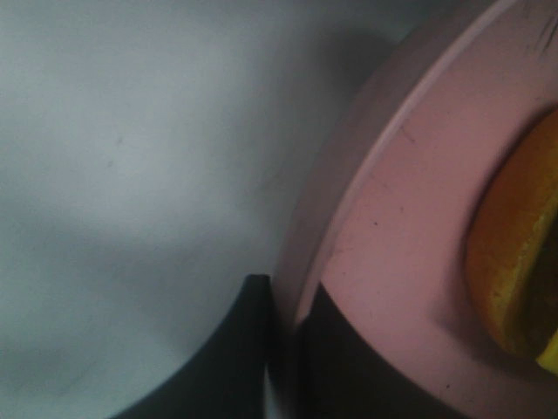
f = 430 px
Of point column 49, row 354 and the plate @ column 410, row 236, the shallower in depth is the plate @ column 410, row 236.
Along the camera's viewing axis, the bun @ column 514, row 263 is 13 cm out.
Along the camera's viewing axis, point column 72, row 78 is 16 cm out.
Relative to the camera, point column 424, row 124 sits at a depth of 12 cm.
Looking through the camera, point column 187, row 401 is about 6 cm away.
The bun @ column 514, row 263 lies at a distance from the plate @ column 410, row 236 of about 3 cm.
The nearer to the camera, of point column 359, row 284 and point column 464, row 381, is point column 359, row 284.
